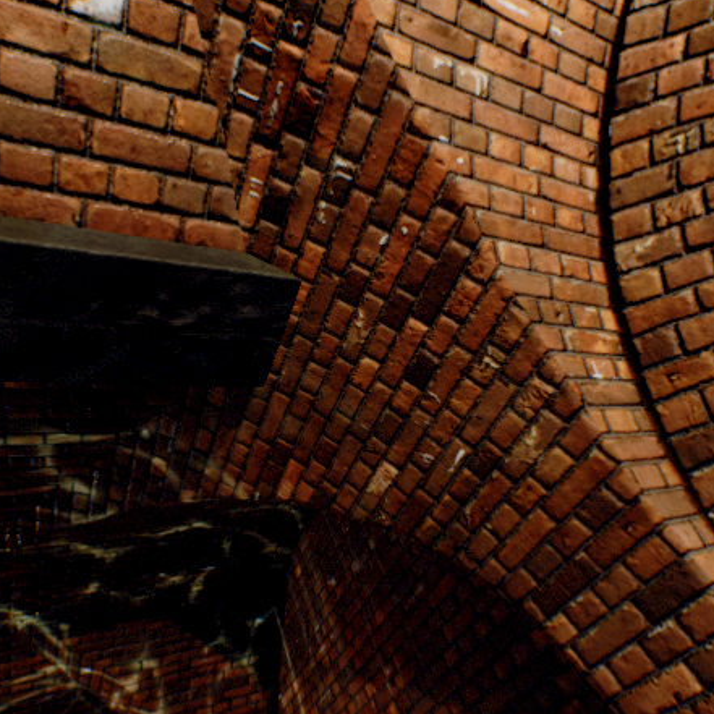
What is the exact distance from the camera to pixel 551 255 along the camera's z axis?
1.83 metres

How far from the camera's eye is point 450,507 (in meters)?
2.06

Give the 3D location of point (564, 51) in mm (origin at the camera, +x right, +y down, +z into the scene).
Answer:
(740, -1098, 1913)

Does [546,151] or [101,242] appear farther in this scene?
[546,151]

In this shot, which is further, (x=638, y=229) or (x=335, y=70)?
(x=638, y=229)

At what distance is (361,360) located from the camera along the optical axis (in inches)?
80.3

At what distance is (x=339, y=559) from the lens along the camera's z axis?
147 inches

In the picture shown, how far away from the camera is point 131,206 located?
5.62ft

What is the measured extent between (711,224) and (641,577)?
1.10 metres

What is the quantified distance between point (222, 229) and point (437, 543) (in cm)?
151

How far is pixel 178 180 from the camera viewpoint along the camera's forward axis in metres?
1.74

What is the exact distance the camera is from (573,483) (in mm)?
1717

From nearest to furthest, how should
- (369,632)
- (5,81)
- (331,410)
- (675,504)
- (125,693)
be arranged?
1. (5,81)
2. (675,504)
3. (331,410)
4. (369,632)
5. (125,693)

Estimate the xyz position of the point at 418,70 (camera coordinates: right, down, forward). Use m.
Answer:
(0.18, -0.87, 1.60)

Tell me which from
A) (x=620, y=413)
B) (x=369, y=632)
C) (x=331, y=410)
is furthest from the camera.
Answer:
(x=369, y=632)

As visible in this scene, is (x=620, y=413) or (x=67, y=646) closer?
(x=620, y=413)

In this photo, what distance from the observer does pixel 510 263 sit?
1709mm

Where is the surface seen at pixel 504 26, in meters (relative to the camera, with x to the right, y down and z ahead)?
(0.49, -1.10, 1.76)

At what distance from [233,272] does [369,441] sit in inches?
34.9

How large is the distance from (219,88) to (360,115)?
465 mm

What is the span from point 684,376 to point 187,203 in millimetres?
1735

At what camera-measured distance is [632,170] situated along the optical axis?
6.13 ft

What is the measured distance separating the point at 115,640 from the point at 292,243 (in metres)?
3.76
